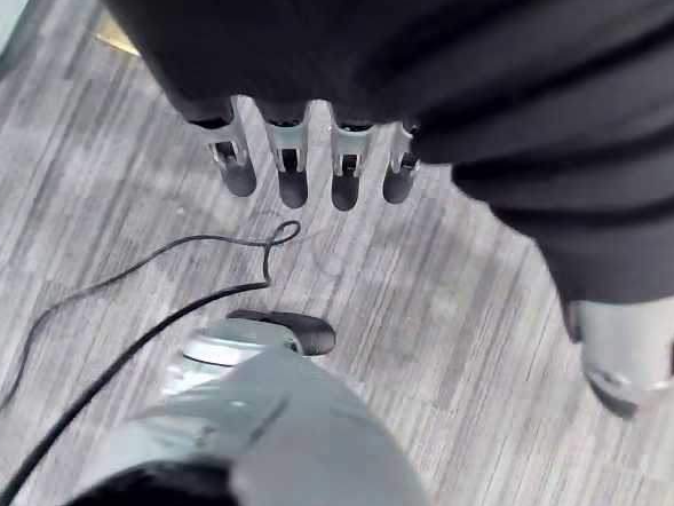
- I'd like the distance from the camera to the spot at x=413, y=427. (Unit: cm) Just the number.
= 60.8
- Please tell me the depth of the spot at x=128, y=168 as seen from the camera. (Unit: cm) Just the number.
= 59.4
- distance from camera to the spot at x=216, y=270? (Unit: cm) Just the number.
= 59.7
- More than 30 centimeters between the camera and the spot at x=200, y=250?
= Yes.
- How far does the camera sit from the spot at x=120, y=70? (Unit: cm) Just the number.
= 61.6
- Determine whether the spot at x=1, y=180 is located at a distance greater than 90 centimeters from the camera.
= No.
